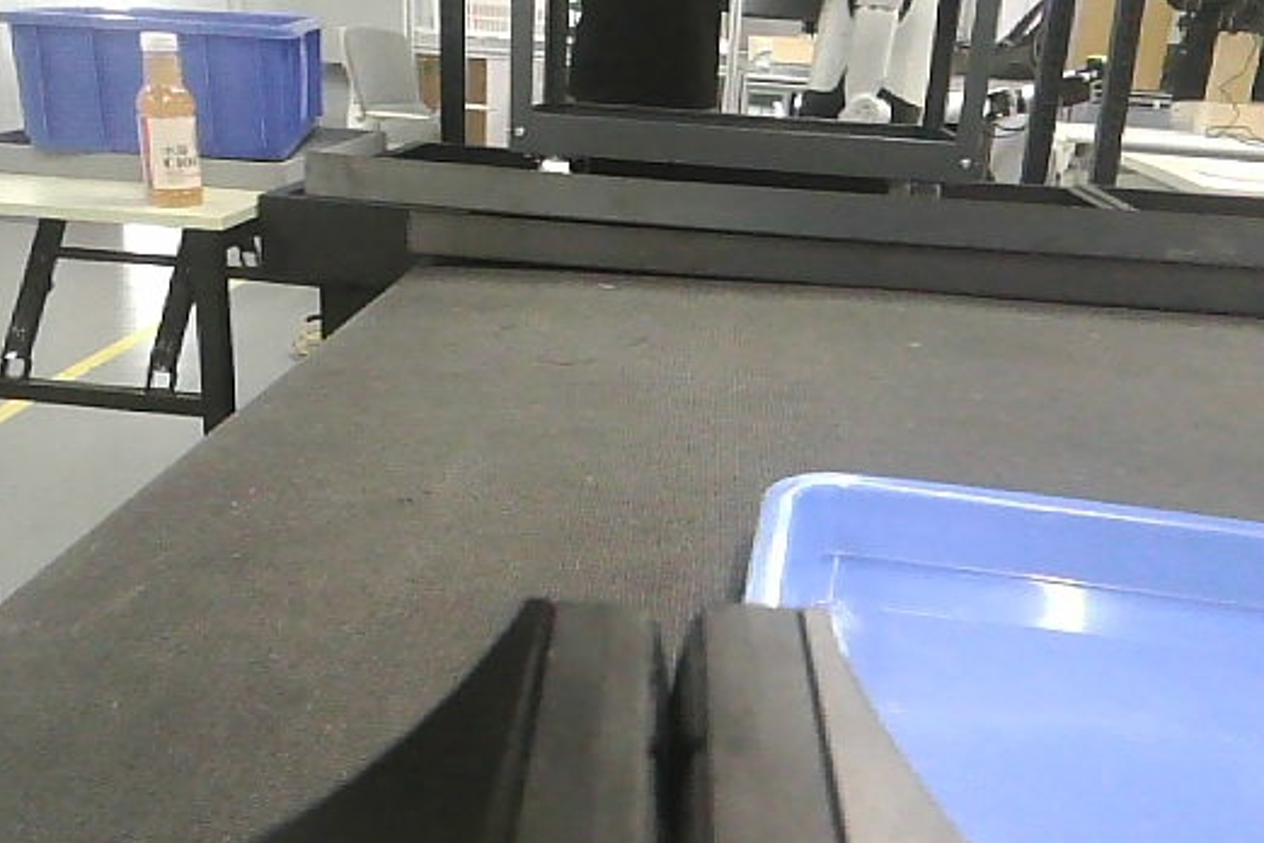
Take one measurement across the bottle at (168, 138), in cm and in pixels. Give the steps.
Real size ≈ 20.3 cm
Edge pixels: (159, 33), (174, 207)
Size in the image = sqrt((174 - 159)^2 + (207 - 33)^2) = 175 px
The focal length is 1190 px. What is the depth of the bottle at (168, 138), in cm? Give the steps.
Depth = focal length * real size / size in the image = 1190 * 20.3 / 175 = 138.0 cm
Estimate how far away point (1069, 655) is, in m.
0.463
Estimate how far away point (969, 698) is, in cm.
43.0
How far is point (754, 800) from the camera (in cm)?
8.4
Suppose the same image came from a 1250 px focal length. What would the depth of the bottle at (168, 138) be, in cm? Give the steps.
Depth = focal length * real size / size in the image = 1250 * 20.3 / 175 = 145.0 cm
